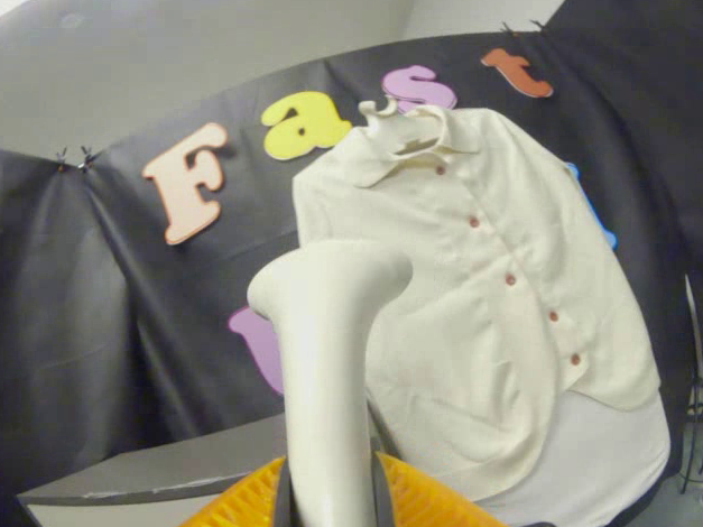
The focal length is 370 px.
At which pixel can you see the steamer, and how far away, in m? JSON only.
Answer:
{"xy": [326, 378], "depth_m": 0.137}

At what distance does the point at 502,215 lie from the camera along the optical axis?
492mm

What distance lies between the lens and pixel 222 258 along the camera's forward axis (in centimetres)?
84.8

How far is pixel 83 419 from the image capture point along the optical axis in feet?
1.693

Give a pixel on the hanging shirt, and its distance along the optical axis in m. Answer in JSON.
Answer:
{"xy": [495, 311], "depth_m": 0.438}

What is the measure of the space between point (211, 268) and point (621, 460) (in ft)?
3.050

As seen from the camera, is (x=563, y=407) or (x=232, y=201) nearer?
(x=563, y=407)

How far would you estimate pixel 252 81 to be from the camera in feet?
3.320

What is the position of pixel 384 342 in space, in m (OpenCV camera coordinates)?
(0.040, 0.108, 0.431)

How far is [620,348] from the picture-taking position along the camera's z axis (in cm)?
40.3

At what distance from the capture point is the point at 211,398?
771 mm

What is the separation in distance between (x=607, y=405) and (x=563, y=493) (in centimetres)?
15.0

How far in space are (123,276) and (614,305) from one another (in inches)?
40.05

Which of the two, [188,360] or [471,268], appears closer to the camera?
[471,268]

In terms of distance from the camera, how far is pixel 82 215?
812 mm

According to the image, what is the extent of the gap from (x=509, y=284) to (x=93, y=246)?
94.0 cm

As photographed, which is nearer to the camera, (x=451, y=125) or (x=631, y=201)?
(x=451, y=125)

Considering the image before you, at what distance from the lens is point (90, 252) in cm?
76.9

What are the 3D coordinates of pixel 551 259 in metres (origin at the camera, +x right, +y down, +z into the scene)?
(0.279, -0.013, 0.463)
